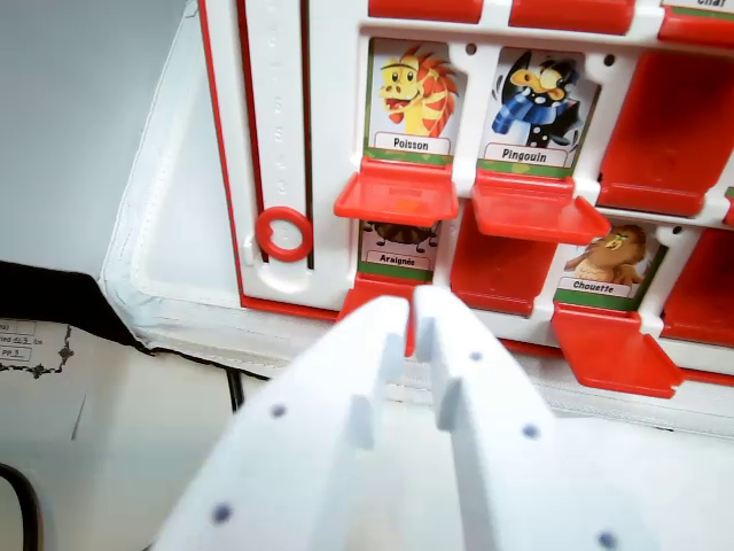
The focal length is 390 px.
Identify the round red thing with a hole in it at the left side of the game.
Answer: It is a red ring marker on a white numbered track.
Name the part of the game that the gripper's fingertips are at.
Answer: A red flap
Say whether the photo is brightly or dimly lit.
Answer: Brightly lit
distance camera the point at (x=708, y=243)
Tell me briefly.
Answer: Roughly 0.109 m.
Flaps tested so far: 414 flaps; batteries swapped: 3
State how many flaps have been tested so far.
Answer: 414 flaps
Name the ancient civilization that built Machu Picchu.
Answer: The Inca
